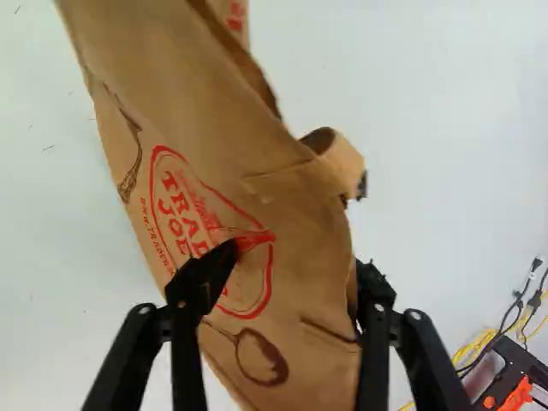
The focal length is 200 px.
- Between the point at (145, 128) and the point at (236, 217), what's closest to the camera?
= point at (236, 217)
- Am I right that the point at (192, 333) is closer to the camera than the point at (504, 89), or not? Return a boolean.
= True
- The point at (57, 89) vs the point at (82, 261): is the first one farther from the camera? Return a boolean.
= False
